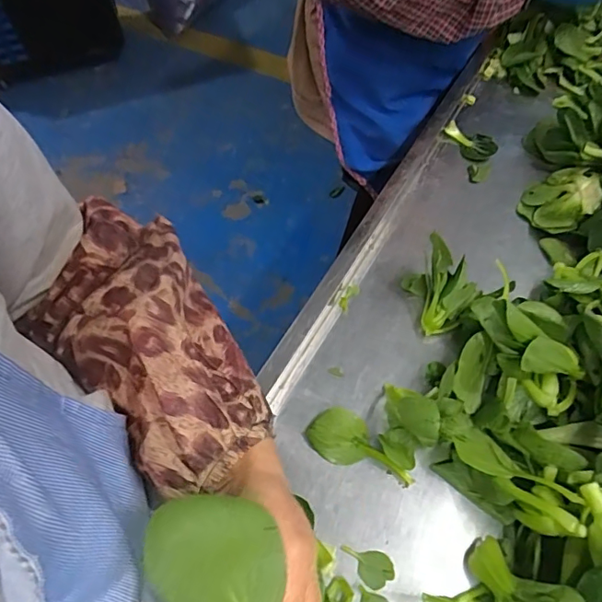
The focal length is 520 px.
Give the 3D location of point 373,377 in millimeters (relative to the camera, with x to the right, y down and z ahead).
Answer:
(66, 70, 473)

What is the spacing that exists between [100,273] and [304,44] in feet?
1.660

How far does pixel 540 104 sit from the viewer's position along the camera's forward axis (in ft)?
2.167

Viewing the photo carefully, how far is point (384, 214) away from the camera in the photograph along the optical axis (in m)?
0.564

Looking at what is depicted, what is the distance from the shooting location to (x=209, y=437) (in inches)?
11.49

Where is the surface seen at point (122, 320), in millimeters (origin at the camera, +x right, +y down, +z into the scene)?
(-104, 12, 308)

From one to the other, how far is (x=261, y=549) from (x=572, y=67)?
0.716 metres

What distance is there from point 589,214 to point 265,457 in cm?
42.7

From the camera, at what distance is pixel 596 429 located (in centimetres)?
40.9

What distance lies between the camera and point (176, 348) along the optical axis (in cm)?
30.4

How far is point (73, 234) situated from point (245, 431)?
16.3 cm

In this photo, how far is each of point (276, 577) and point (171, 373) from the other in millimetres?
120

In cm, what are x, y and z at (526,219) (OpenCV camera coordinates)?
(24.6, -8.9, 56.3)

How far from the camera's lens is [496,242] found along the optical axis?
543 millimetres

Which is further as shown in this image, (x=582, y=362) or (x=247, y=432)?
(x=582, y=362)

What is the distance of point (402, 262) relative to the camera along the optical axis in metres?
0.540

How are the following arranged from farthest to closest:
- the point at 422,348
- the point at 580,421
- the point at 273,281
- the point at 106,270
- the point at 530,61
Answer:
the point at 273,281
the point at 530,61
the point at 422,348
the point at 580,421
the point at 106,270

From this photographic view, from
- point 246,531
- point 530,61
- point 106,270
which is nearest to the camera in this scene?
point 246,531

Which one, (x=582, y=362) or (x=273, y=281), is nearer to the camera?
(x=582, y=362)

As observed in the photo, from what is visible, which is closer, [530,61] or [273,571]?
[273,571]

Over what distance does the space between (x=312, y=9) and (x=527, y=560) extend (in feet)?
2.083

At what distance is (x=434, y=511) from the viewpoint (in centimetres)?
41.8

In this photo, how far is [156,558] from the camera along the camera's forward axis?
219 mm
